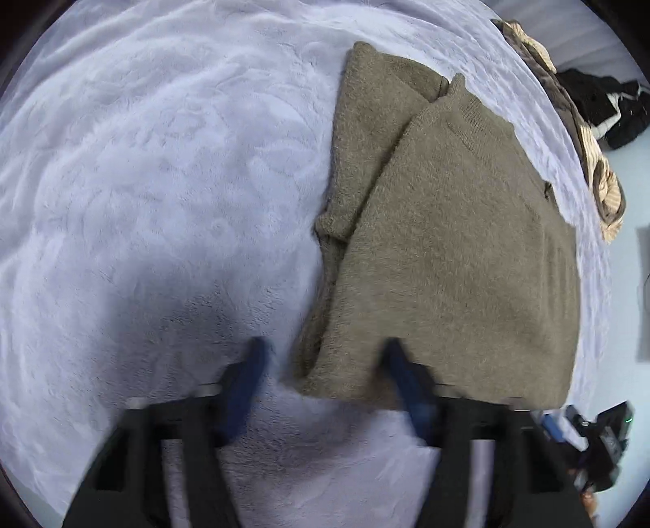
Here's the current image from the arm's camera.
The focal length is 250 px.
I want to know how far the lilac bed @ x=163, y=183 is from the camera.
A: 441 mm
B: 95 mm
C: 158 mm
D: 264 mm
B: 95 mm
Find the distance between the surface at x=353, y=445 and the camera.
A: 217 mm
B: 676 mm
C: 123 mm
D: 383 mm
C: 123 mm
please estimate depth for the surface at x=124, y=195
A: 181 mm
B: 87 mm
B: 87 mm
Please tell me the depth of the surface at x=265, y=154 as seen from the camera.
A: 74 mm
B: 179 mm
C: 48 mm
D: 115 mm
D: 115 mm
